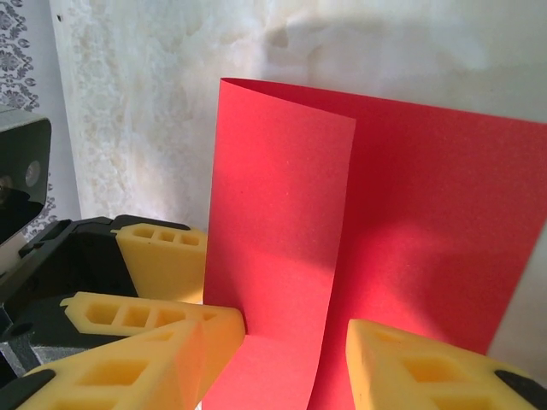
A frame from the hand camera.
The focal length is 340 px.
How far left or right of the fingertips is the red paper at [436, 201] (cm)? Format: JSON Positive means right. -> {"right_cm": 4.2}
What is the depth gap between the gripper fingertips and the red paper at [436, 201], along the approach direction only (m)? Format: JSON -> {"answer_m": 0.011}
